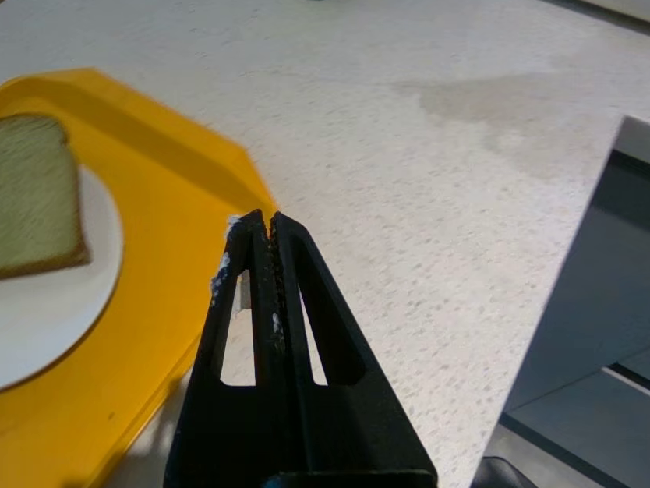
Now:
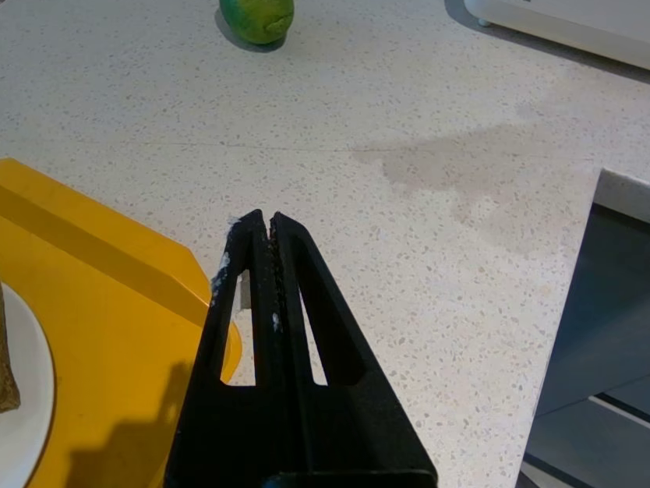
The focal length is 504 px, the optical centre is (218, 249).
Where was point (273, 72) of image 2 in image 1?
[325, 16]
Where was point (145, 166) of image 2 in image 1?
[206, 86]
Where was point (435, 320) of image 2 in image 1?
[459, 226]
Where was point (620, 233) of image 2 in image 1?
[641, 185]
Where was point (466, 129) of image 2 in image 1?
[500, 74]
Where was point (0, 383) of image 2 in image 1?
[76, 239]
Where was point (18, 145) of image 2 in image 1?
[94, 63]
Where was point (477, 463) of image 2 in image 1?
[489, 341]
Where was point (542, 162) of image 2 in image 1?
[568, 106]
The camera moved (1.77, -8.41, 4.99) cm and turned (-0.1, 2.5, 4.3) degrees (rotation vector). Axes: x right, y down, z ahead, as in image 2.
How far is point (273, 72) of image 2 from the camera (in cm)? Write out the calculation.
Match in image 1: (325, 16)
Lens distortion: small
With the camera's turn undone = (325, 16) rotated by (0.1, -2.5, -4.3) degrees = (285, 10)
Disparity in y = 10 - 72 = -62 px
Pixels from centre = 10 - 249 = -239 px
Depth = (focal length * move down - pixels from centre * move ahead) / disparity = (504 * (-8.41) - (-239) * 4.99) / (-62) = (-4238.64 - (-1192.61)) / (-62) = -3046.03 / (-62) = 49.1 cm
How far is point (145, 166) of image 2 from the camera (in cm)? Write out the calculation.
Match in image 1: (206, 86)
Lens distortion: small
With the camera's turn undone = (206, 86) rotated by (0.1, -2.5, -4.3) degrees = (172, 87)
Disparity in y = 87 - 166 = -79 px
Pixels from centre = 87 - 249 = -162 px
Depth = (focal length * move down - pixels from centre * move ahead) / disparity = (504 * (-8.41) - (-162) * 4.99) / (-79) = (-4238.64 - (-808.38)) / (-79) = -3430.26 / (-79) = 43.4 cm
